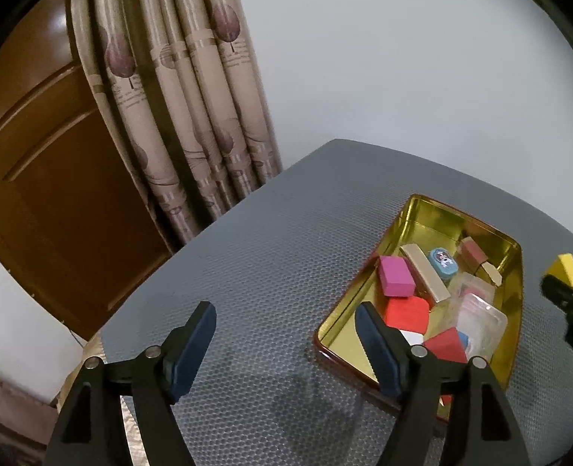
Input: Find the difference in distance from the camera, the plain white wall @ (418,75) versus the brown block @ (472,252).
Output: By about 0.104 meters.
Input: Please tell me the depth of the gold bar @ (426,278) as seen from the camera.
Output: I'd estimate 0.214 meters.
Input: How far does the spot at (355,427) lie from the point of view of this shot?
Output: I'd estimate 0.142 meters.
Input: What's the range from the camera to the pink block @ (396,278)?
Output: Estimated at 0.207 meters.
